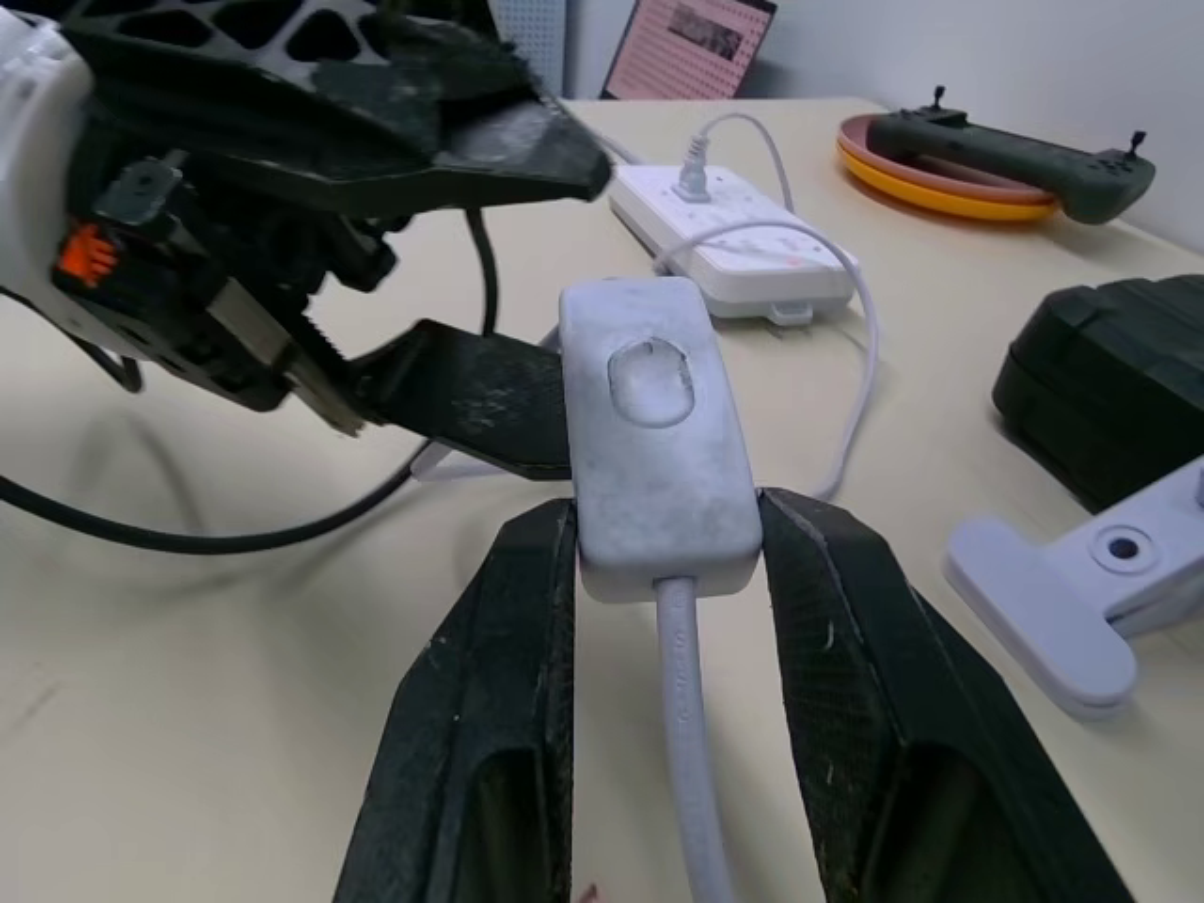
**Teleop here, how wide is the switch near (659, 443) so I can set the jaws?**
Approximately 2.4 centimetres

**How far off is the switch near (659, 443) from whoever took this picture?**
Approximately 10.3 centimetres

